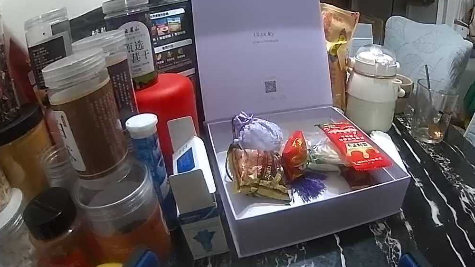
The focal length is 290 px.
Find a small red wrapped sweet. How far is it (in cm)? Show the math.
Location: (296, 156)
Endpoints: (294, 131), (294, 180)
Size in the image = 180 - 131 = 49 px
Real size: about 6.9 cm
Distance from the camera = focal length * real size / size in the image = 290 * 6.9 / 49 = 40.8 cm
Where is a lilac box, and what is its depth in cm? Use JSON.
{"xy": [324, 220], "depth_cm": 32.4}
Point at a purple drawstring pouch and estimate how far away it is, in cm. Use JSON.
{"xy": [256, 133], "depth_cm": 40.8}
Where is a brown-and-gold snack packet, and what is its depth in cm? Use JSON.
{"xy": [258, 173], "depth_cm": 37.5}
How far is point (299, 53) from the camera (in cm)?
47.1
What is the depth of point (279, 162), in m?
0.389
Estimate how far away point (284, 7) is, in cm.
44.7
